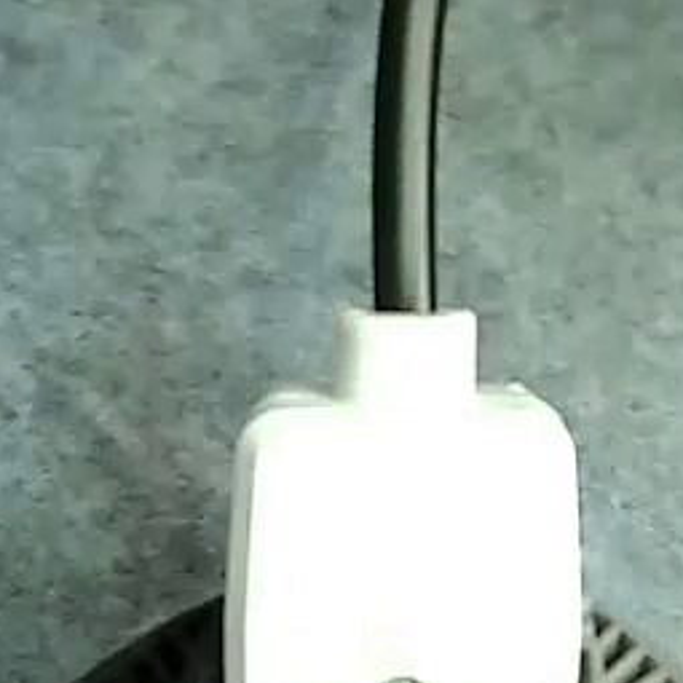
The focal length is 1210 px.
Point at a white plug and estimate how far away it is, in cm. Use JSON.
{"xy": [405, 545], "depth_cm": 10.5}
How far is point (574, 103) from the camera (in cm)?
14.4
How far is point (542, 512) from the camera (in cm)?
10.5
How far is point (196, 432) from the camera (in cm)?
15.1
